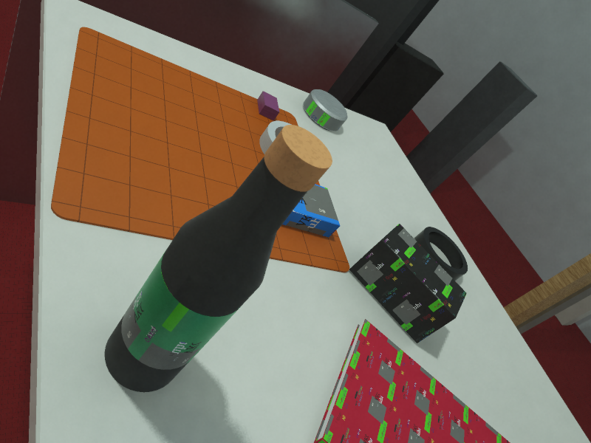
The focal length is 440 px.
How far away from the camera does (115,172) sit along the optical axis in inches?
17.66

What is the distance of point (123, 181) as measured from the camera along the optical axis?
44.7 cm

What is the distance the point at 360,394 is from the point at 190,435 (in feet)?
0.578

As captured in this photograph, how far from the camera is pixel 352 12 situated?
1.062m

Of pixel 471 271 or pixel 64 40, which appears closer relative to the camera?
pixel 64 40

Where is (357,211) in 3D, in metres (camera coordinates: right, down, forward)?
(0.099, -0.016, 0.689)

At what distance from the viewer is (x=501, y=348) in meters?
0.670

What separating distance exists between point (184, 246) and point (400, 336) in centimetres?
38.1

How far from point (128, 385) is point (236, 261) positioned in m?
0.155

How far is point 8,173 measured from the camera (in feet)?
3.667

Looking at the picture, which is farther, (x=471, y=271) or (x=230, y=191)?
(x=471, y=271)

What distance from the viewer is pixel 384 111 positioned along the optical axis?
282.4 cm

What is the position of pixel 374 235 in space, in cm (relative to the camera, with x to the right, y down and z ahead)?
(12.2, 2.1, 67.2)

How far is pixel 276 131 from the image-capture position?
671mm

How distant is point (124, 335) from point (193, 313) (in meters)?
0.075

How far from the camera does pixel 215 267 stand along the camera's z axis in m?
0.240

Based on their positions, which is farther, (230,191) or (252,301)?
(230,191)
